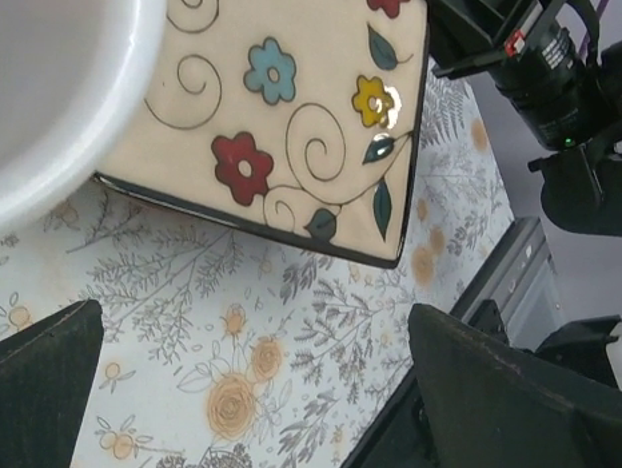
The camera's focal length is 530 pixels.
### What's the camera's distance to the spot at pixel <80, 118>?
130 mm

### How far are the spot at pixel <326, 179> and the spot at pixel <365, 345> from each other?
189 mm

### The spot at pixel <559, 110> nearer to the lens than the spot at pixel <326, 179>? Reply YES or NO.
NO

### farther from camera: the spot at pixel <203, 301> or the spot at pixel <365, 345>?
the spot at pixel <365, 345>

